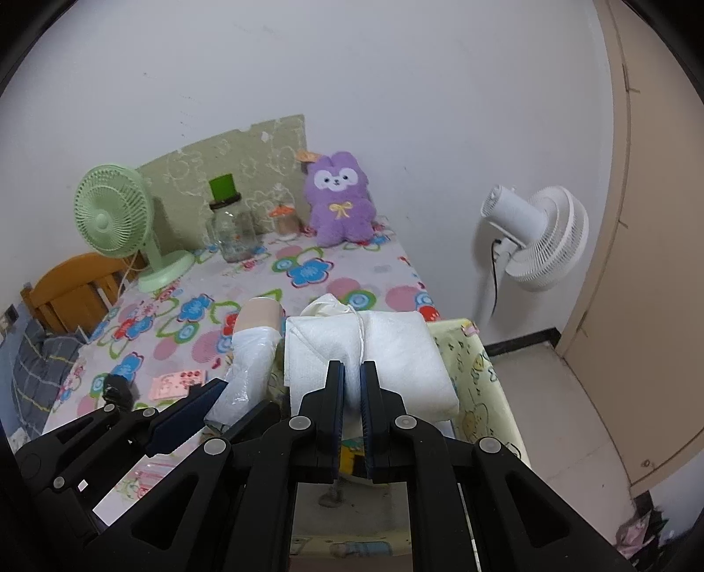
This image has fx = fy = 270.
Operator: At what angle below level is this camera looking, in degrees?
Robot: 34
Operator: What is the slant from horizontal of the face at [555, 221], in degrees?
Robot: 59
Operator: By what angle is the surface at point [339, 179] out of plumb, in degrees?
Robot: 53
